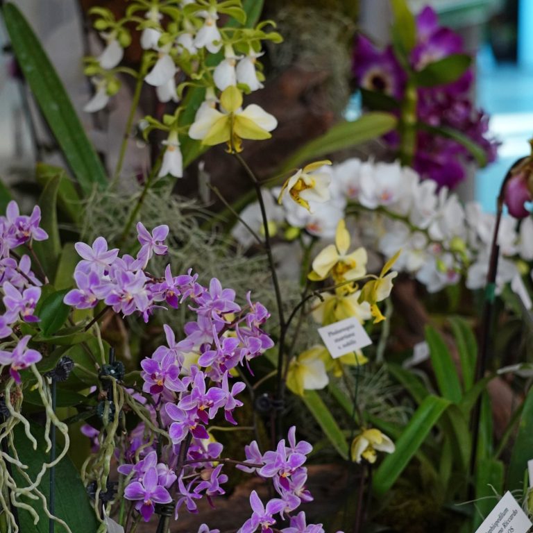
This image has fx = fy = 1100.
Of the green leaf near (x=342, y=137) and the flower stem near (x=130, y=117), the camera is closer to the flower stem.
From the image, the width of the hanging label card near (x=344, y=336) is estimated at 37 mm.
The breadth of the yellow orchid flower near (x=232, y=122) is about 66 mm.
